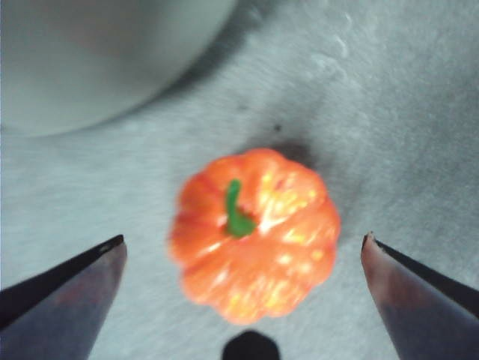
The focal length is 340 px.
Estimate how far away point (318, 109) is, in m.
0.20
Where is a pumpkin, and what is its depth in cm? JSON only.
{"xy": [255, 232], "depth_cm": 14.7}
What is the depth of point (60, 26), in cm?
10.4
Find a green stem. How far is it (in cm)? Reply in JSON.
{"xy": [240, 226], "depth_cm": 14.5}
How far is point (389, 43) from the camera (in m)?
0.20
